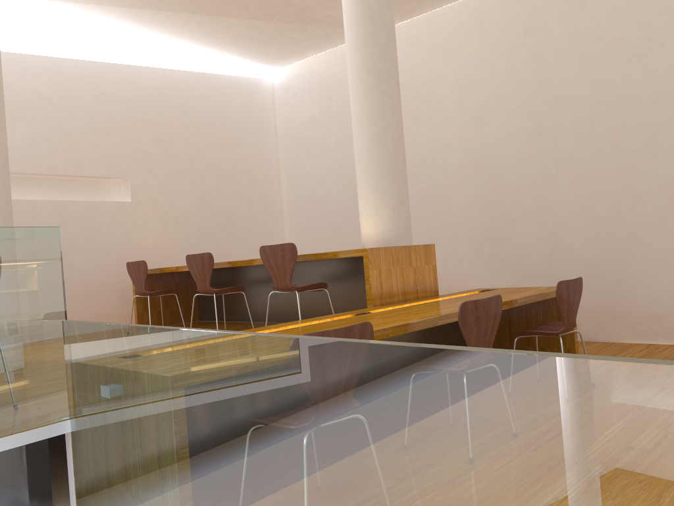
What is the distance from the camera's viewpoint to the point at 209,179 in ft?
23.8

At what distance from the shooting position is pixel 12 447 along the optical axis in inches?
85.0

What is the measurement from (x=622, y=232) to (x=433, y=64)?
2663 millimetres

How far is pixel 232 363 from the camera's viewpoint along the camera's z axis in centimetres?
139

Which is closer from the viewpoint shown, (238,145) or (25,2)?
(25,2)

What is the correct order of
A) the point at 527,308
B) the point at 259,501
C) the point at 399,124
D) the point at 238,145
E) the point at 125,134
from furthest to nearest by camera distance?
1. the point at 238,145
2. the point at 125,134
3. the point at 399,124
4. the point at 527,308
5. the point at 259,501

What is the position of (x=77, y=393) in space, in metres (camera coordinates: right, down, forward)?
(-0.99, 0.54, 2.24)

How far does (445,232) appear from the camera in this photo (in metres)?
6.31

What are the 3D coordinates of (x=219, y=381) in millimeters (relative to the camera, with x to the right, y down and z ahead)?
(-290, 316, 1441)

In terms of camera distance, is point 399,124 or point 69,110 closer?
point 399,124

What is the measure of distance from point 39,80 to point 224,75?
233 centimetres

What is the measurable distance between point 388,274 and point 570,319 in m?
1.16

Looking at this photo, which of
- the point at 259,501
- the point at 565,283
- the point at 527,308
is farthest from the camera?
the point at 527,308

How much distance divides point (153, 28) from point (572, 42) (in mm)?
4290

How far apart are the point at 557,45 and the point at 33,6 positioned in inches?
197

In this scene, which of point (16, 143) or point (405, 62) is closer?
point (16, 143)

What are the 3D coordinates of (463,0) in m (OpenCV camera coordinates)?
(1.31, -2.60, 6.03)

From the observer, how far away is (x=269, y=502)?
1306mm

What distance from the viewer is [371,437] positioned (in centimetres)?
105

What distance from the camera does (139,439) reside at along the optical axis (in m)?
1.82

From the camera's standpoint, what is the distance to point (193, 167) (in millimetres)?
7109

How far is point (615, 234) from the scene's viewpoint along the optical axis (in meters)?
5.11

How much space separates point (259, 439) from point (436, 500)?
50cm
